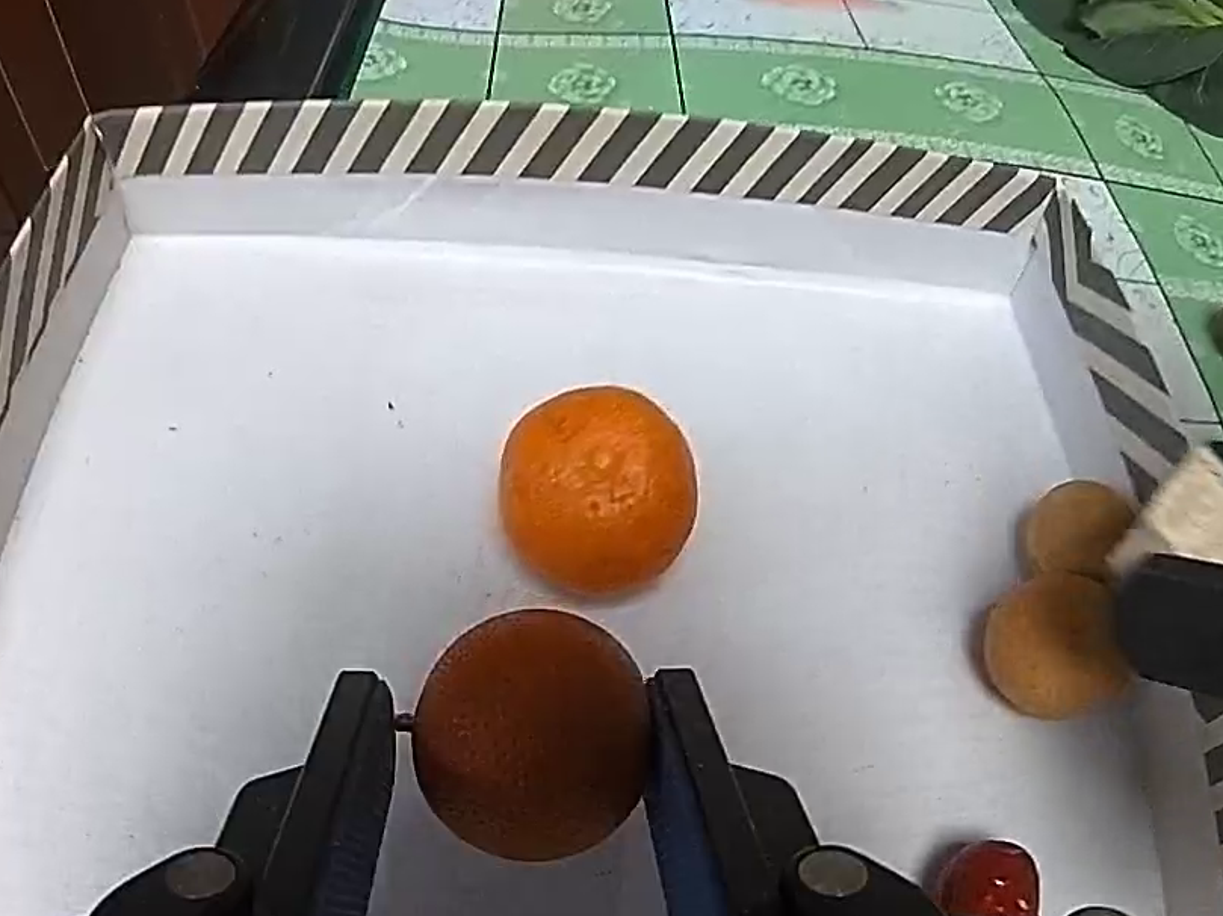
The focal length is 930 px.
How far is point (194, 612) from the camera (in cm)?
15.6
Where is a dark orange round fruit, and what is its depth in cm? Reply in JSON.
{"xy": [531, 732], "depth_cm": 10.1}
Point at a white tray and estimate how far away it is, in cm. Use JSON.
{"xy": [194, 310], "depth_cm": 19.6}
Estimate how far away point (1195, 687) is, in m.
0.096
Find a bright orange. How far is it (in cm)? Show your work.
Pixel: (599, 488)
Edge pixels: (586, 385), (608, 598)
Span in pixels = √((608 - 586)² + (598 - 385)²) = 214 px
Actual span ≈ 3.4 cm
Depth = focal length × actual span / span in pixels = 930 × 3.4 / 214 = 14.8 cm
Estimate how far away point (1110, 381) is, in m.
0.165
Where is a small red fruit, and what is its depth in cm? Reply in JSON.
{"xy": [984, 878], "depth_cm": 11.8}
